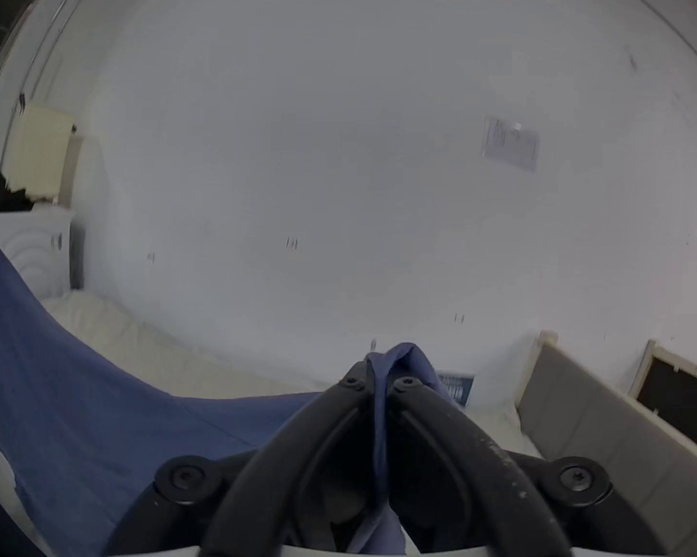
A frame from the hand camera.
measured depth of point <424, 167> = 82.8 centimeters
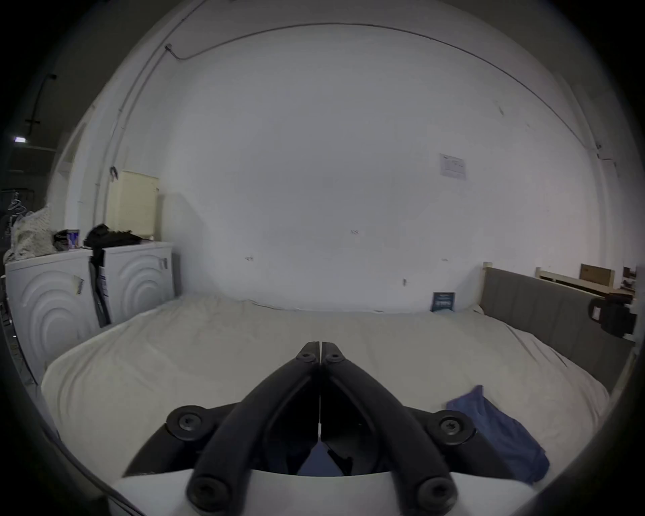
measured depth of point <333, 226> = 112.3 centimeters
